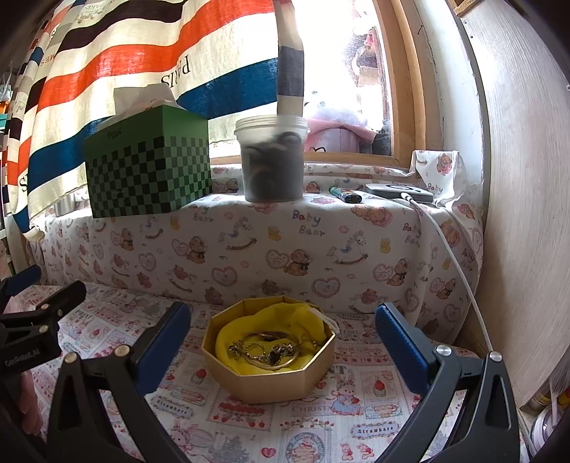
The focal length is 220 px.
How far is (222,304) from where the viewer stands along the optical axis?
0.298 meters

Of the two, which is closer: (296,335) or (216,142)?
(296,335)

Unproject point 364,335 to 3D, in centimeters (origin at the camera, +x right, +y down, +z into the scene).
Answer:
(9.7, 11.5, 23.4)

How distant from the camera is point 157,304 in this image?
0.285 metres

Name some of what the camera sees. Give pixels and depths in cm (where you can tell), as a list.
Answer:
- printed tablecloth (321, 427)
- lidded plastic tub (273, 160): 24.4 cm
- white cable (401, 191)
- octagonal gold box (271, 381): 14.1 cm
- wall (527, 214)
- lighter (344, 194): 25.6 cm

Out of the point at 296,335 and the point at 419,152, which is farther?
the point at 419,152

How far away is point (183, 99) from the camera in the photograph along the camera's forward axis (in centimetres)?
28.7

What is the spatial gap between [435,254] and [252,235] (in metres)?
0.236

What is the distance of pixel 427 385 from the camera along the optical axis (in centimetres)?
5.0

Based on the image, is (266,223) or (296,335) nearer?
(296,335)

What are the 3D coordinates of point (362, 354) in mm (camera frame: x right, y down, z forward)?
(86, 124, 203)

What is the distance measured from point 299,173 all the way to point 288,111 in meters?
0.082

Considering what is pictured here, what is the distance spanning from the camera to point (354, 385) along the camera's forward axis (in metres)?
0.162

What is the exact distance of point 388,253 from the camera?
0.794 ft

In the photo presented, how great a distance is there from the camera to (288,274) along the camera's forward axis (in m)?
0.270

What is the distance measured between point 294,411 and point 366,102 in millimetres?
511

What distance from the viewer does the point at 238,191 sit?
0.349 meters

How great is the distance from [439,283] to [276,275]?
232 millimetres
